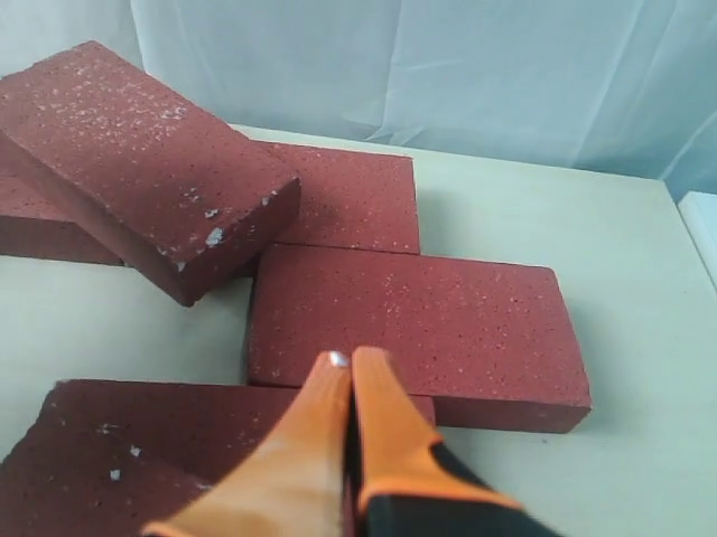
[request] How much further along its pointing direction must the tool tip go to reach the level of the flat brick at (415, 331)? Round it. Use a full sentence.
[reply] The along-axis distance from the fingertips to the flat brick at (415, 331) works out to 25 cm.
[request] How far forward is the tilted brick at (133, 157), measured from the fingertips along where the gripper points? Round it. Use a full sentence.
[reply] The tilted brick at (133, 157) lies ahead of the gripper tips, along the gripper axis, by 30 cm.
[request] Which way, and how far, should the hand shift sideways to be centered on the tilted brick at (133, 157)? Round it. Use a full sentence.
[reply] Lining my fingers up with the tilted brick at (133, 157) takes a sideways move of 16 cm to the left.
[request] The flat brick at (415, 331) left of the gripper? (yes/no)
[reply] no
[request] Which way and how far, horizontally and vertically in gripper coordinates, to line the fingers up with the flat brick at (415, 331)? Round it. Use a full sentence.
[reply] It's 5 cm to the right and 13 cm down in the gripper's frame.
